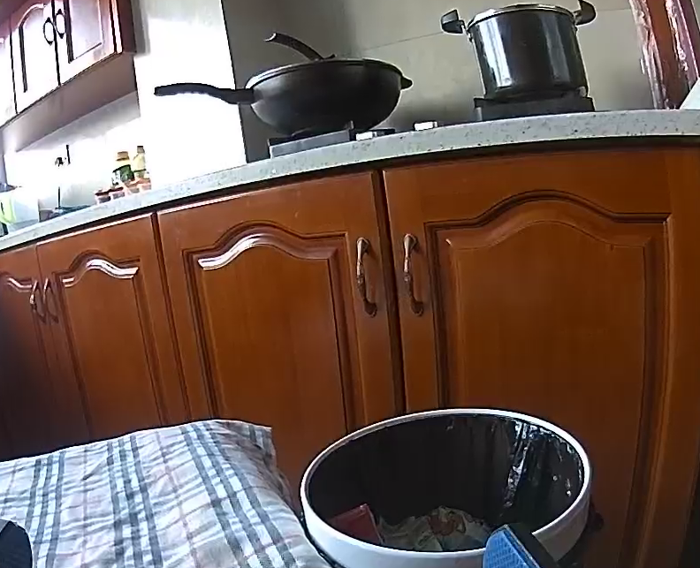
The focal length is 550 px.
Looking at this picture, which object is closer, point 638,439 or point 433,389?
point 638,439

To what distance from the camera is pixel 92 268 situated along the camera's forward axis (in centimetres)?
109.7

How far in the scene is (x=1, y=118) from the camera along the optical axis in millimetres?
1659

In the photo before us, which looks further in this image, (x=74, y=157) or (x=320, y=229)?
(x=74, y=157)

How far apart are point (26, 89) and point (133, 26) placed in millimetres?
539

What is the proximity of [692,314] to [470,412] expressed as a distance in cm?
37.6

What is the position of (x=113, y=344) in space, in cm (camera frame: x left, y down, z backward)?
(51.5, 12.4, -110.4)

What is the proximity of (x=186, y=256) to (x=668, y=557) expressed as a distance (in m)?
0.954

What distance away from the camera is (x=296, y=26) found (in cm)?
139.6

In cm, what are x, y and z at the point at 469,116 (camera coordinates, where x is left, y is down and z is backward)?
(-29.6, -40.7, -125.1)

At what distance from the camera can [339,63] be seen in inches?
38.26

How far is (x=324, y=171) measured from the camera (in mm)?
799

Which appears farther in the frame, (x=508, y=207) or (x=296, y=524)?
(x=508, y=207)

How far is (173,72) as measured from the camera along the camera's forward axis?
4.243 feet

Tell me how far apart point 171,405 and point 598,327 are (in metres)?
0.817

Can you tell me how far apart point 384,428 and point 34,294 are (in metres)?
1.151

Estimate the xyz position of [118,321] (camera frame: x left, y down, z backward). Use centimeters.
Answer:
(49.0, 7.4, -108.3)

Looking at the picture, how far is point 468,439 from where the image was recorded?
0.443 meters

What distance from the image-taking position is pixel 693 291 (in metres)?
0.589

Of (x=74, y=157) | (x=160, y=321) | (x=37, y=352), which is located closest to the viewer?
(x=160, y=321)

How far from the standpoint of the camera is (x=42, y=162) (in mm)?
2013

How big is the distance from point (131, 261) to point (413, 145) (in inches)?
24.74

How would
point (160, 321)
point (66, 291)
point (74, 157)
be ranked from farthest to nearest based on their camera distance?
point (74, 157)
point (66, 291)
point (160, 321)
